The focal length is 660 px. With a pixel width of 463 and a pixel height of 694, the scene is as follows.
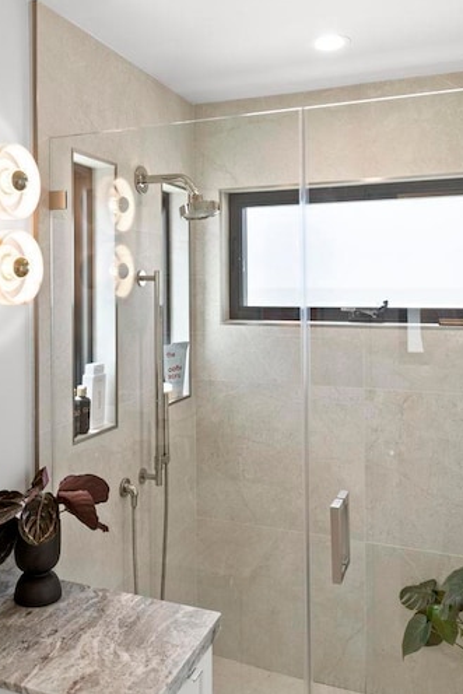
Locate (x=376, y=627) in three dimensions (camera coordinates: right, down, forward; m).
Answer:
(0.42, 0.81, 2.01)

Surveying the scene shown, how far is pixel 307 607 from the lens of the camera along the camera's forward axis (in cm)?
199

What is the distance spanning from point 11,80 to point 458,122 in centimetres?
127

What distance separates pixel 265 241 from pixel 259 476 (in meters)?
0.70

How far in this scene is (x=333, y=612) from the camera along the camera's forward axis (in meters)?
1.99

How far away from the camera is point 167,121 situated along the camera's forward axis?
2.70 m

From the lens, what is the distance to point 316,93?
2.79 meters

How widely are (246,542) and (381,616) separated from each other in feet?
1.43

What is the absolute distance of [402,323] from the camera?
189cm

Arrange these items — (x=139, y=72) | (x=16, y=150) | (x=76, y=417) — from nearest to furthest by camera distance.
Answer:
(x=16, y=150), (x=76, y=417), (x=139, y=72)

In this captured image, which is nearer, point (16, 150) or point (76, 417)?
point (16, 150)

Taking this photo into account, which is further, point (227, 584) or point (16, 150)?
point (227, 584)

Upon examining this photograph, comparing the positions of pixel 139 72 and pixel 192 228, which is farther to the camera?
pixel 139 72

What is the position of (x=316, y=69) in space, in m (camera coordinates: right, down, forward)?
(0.33, -1.10, 2.57)

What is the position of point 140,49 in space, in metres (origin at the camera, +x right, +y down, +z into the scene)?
(-0.32, -1.06, 2.26)

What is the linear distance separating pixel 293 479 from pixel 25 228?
1.09 m

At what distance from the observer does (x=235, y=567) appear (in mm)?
2051

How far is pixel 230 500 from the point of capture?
205 centimetres

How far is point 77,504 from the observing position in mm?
1739

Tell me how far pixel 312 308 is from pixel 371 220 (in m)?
0.30

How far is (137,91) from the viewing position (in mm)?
2417

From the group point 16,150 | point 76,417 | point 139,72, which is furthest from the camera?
point 139,72

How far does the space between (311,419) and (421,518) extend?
41cm
